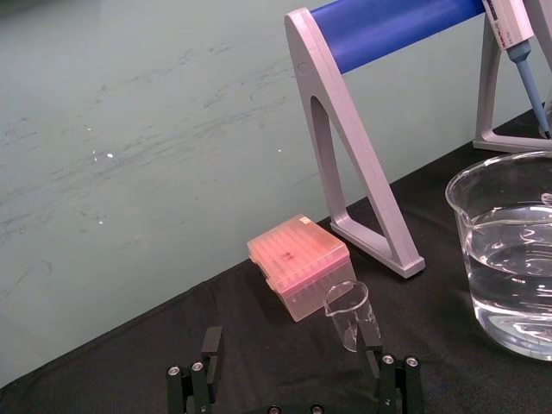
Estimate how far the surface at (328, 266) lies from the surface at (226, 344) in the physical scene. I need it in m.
0.126 metres.
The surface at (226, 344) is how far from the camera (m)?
0.325 metres.
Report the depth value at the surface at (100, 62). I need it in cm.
53.5 centimetres.
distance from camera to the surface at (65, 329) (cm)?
68.1 centimetres.
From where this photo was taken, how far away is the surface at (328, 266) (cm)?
29.8 centimetres.
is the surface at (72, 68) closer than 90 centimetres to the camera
Yes.
